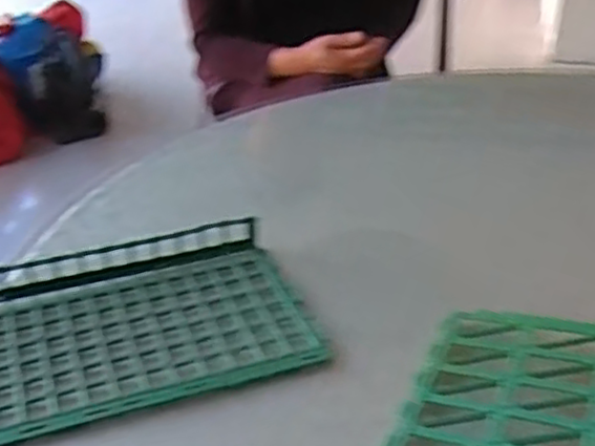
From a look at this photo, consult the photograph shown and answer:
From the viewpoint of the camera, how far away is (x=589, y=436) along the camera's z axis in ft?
1.724

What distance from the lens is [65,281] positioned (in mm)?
702

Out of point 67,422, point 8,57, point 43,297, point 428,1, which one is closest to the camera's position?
point 67,422

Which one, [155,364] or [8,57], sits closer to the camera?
[155,364]

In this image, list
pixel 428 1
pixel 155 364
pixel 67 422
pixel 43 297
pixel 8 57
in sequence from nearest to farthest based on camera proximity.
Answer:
1. pixel 67 422
2. pixel 155 364
3. pixel 43 297
4. pixel 428 1
5. pixel 8 57

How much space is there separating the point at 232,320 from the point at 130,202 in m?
0.276

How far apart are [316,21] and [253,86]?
0.651 feet

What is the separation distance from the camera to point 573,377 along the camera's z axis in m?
0.578

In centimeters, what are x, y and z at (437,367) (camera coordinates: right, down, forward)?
(10.9, 11.4, 60.8)

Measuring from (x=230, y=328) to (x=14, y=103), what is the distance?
85.58 inches

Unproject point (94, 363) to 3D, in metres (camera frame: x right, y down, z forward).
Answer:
(-0.169, 0.117, 0.616)

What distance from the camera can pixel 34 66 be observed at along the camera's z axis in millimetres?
2518

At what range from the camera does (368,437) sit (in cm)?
54.8

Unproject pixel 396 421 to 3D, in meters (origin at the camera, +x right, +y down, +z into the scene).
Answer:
(0.071, 0.145, 0.561)

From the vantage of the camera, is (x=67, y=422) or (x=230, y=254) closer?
(x=67, y=422)

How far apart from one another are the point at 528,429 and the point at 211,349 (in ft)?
0.820

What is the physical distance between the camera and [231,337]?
0.645 m

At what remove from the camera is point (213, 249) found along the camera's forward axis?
0.745 metres

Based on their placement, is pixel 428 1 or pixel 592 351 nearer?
pixel 592 351

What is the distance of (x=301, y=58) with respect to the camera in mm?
1341

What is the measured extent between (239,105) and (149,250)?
81.2 cm

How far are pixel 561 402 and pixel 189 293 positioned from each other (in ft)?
1.062

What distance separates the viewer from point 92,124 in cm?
258.1
